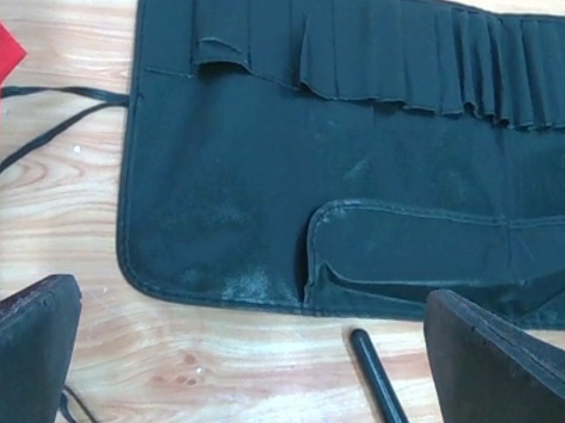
camera to the surface at (x=38, y=261) distance pls
29.9cm

Which of the surface at (x=282, y=41) and the surface at (x=30, y=301) is at the front, depth-wise?
the surface at (x=30, y=301)

Find the distance between the surface at (x=285, y=377) and the camera.
32.0cm

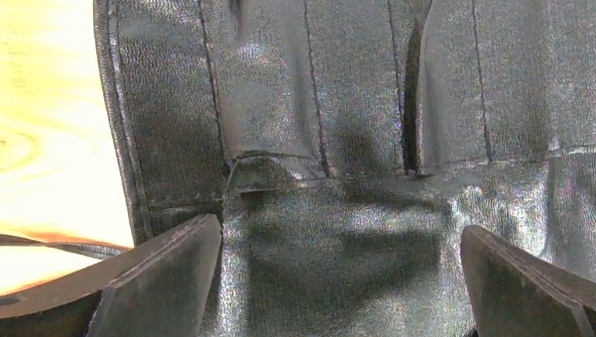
camera to the surface at (x=42, y=129) distance pls
15.0cm

Find the distance between the surface at (x=134, y=79) and the camera.
14.6cm

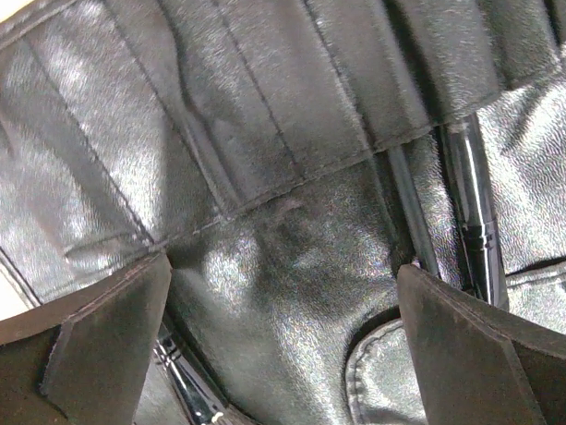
camera to the surface at (x=427, y=131) distance pls
12.9cm

Find the distance between the surface at (x=470, y=369) and the camera.
8.9cm

